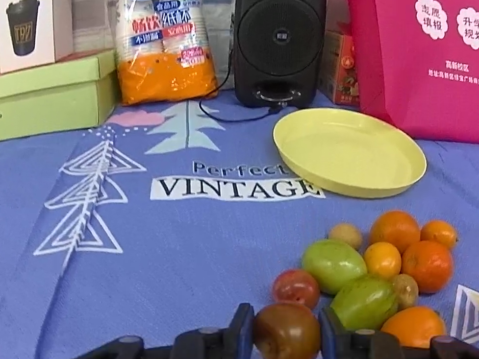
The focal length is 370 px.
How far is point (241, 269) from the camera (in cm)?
27.7
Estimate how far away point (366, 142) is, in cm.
46.8
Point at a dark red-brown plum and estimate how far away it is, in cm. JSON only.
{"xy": [288, 338], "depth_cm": 13.8}
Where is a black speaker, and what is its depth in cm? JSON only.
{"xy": [280, 35], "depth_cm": 46.1}
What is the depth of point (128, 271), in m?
0.26
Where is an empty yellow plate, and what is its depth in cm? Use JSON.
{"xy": [405, 178], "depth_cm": 40.1}
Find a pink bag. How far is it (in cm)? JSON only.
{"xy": [435, 26], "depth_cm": 46.1}
